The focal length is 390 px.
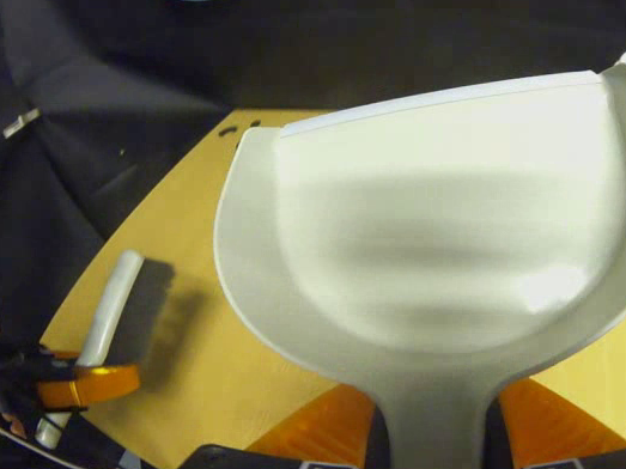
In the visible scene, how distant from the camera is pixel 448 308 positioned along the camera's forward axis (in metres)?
0.145

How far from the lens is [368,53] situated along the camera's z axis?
0.392m

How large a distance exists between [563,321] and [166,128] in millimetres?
700

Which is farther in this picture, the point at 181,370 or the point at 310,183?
the point at 181,370

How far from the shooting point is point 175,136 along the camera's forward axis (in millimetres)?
671

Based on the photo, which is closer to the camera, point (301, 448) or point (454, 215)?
point (301, 448)

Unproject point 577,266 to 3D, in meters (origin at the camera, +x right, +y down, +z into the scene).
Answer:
(0.100, 0.017, 0.122)

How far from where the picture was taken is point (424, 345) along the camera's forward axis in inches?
5.61

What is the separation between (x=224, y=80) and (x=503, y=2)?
0.399m

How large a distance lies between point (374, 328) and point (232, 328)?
274 millimetres

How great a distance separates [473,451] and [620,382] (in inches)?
10.30

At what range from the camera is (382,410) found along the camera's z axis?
0.108 meters

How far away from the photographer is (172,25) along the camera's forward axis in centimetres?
45.4

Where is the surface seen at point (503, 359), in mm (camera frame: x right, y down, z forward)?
(63, 53, 117)

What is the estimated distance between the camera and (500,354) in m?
0.121

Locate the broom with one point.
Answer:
(115, 304)

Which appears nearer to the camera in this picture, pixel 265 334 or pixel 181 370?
pixel 265 334

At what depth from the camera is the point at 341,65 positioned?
16.66 inches

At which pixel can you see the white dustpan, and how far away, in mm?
(447, 227), 155 mm
